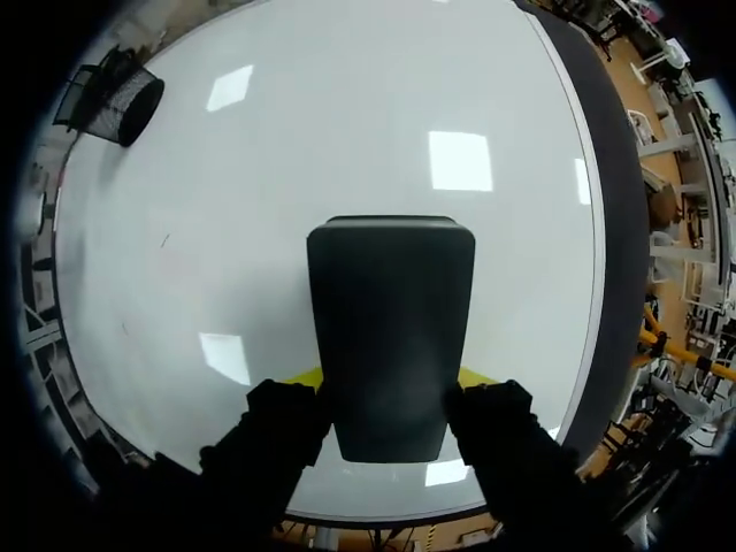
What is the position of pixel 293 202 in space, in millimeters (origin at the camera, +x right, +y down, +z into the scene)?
(-52, -42, 127)

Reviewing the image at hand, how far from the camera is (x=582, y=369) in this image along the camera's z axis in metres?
0.150

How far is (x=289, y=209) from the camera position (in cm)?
12.7

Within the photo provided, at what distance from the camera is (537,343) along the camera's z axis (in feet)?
0.472

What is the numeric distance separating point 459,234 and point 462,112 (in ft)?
0.368

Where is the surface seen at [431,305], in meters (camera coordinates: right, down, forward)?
(0.014, 0.009, 0.072)

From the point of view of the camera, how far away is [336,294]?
72 millimetres

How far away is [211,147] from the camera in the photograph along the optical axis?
0.118 m

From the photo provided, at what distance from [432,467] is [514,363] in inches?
4.45

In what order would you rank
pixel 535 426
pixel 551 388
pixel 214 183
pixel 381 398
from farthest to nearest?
pixel 551 388 > pixel 214 183 > pixel 381 398 > pixel 535 426

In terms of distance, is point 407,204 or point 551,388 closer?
point 407,204

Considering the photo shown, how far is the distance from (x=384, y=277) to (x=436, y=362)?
35 mm

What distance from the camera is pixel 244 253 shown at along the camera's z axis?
12.9 centimetres

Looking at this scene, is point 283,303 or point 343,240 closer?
point 343,240

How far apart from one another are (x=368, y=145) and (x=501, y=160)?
0.083 metres

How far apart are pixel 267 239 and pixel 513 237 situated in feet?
0.486

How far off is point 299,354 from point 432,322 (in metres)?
0.099

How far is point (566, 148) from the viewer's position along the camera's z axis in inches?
5.03

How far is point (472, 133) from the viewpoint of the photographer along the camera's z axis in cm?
12.5

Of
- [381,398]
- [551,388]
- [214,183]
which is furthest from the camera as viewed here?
[551,388]

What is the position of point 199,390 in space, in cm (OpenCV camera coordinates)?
(-15.3, 9.4, 13.9)

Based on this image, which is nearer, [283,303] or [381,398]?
[381,398]

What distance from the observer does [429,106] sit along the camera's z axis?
0.122 meters
